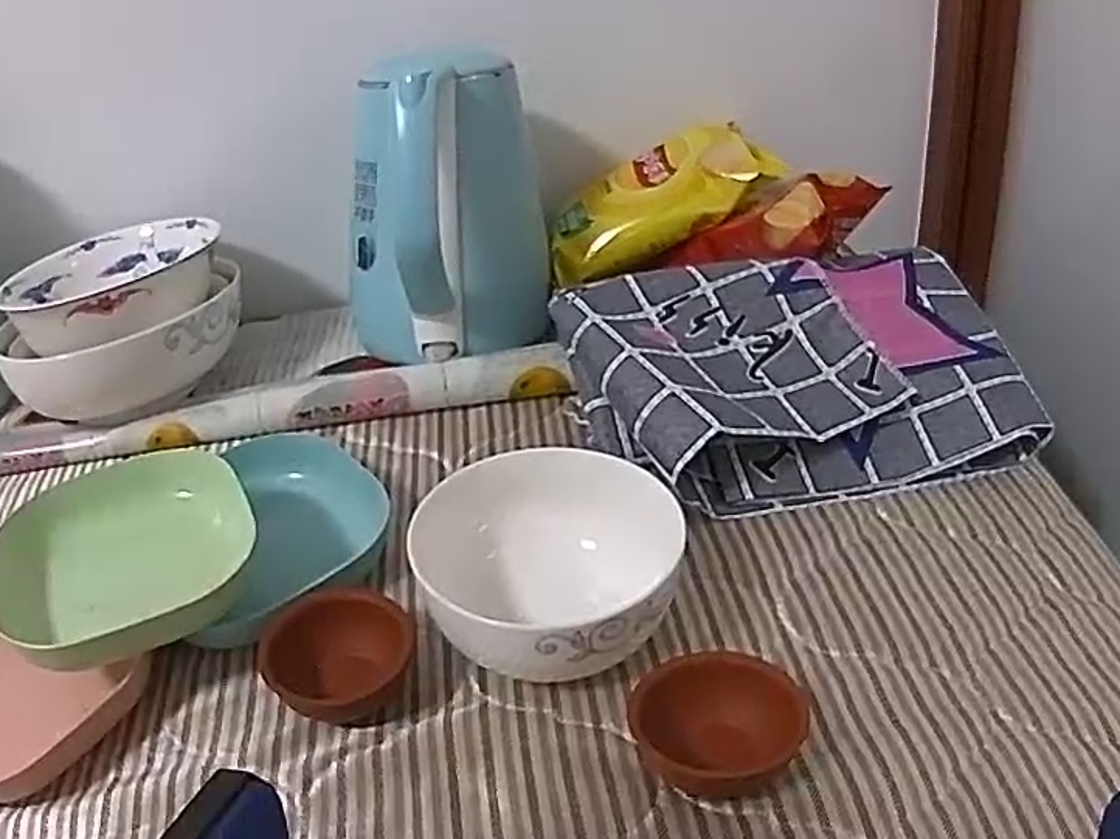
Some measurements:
In image terms, the vertical direction the teal kettle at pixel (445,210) must move to reach the white bowl at pixel (549,552) is down.
In this photo, the way the white bowl at pixel (549,552) must go, left or right, to reach the blue plate at pixel (317,504) is left.
Vertical direction in the photo, the teal kettle to the blue plate at pixel (317,504): down.
